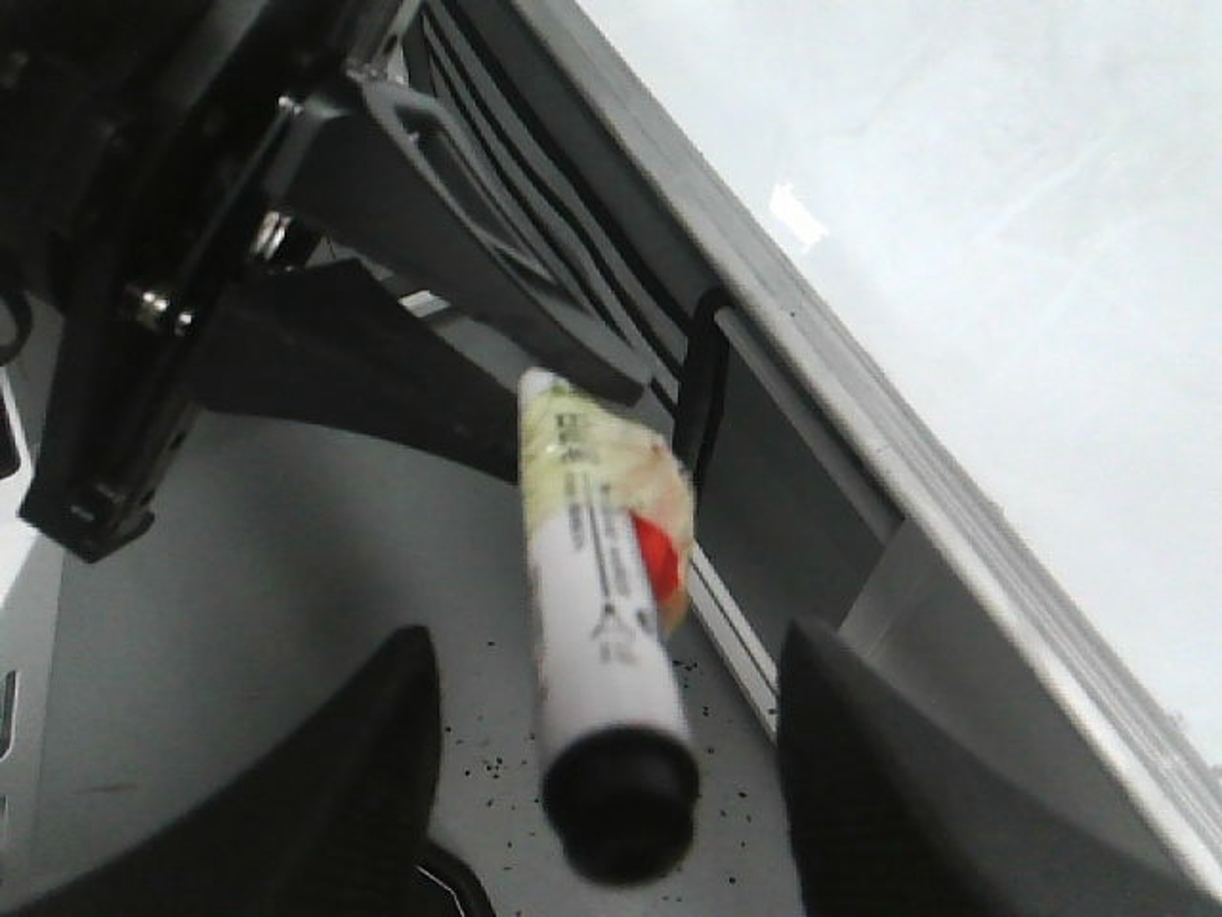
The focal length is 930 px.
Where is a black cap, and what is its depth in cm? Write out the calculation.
Location: (621, 788)
Edges: (545, 806), (692, 806)
Span in the image = 692 − 545 = 147 px
True span ≈ 1.3 cm
Depth = focal length × true span / span in the image = 930 × 1.3 / 147 = 8.2 cm
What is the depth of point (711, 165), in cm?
32.1
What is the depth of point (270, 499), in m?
1.270
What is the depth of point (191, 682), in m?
1.144
